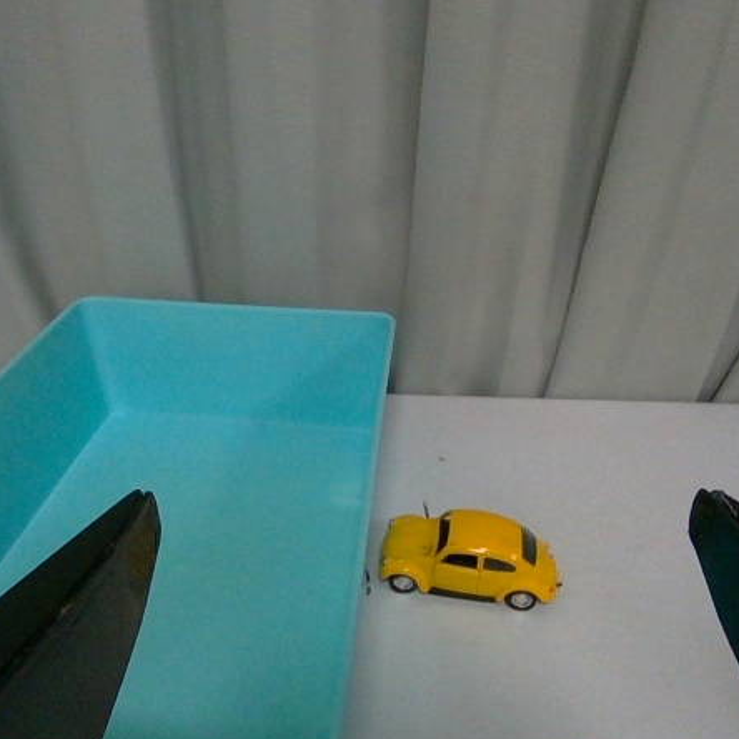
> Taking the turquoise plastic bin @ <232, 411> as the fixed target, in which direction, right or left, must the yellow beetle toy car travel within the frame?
Left.
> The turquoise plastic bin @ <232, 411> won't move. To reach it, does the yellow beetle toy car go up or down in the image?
Up.
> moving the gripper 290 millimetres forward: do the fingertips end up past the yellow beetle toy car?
Yes.
